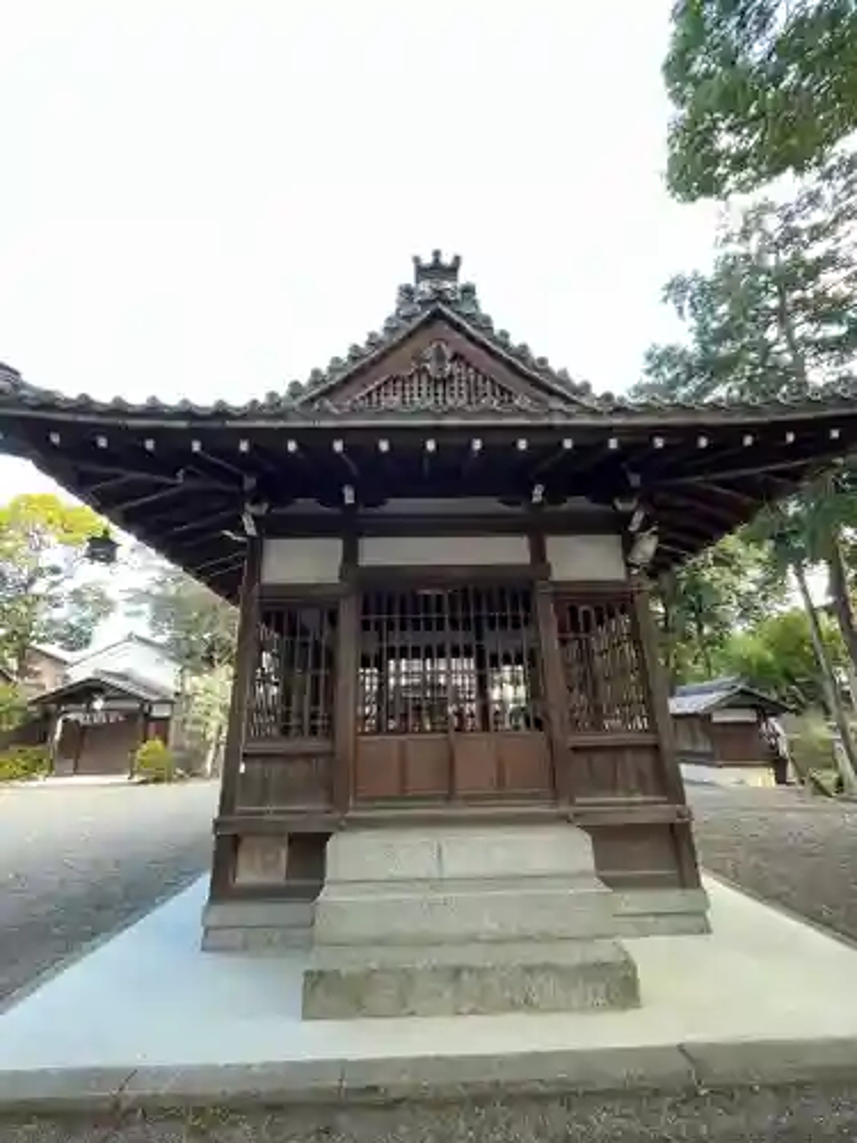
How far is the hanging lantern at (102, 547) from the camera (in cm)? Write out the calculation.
Endpoints: (105, 528), (104, 565)
Real size ≈ 33.5 cm
Size in pixels = √((105 - 104)² + (565 - 528)²) = 37 px
Focal length ≈ 640 px
Distance = focal length × real size / size in pixels = 640 × 33.5 / 37 = 579.5 cm
